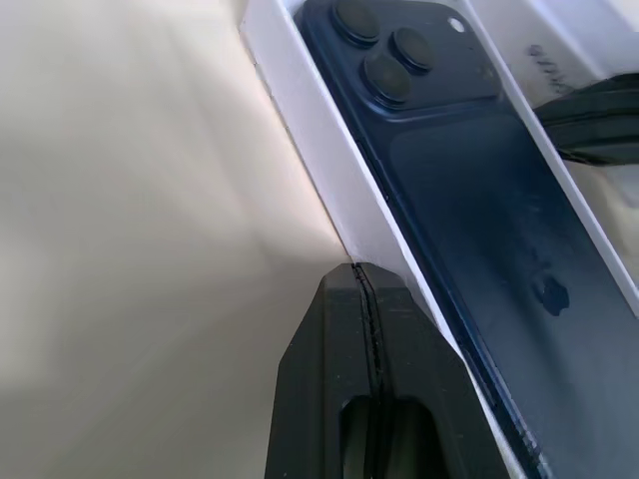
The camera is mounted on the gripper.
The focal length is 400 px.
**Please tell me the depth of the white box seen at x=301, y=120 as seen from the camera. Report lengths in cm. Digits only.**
10.8

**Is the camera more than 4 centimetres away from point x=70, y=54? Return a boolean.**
True

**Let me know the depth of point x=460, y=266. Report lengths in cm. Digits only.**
9.4

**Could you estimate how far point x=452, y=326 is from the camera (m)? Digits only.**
0.089

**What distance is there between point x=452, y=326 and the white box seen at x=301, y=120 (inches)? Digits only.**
2.6

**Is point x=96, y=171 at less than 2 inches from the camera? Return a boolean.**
False

